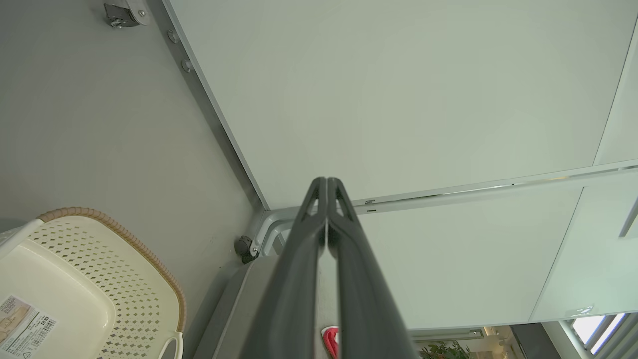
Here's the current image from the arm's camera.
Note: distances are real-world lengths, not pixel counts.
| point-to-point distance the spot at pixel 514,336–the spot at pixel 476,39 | 5134 millimeters |
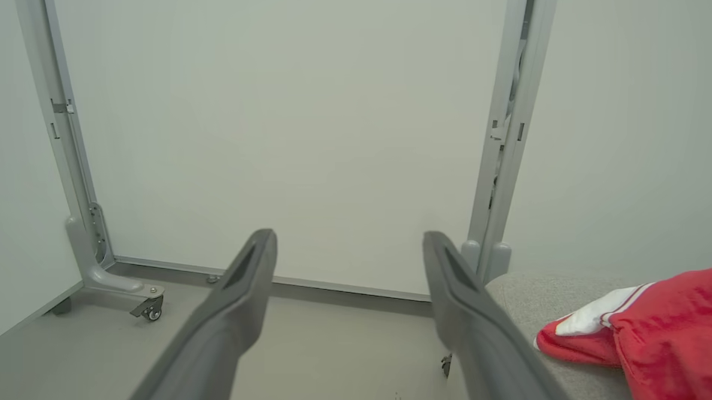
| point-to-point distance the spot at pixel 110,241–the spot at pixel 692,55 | 1369 millimeters |
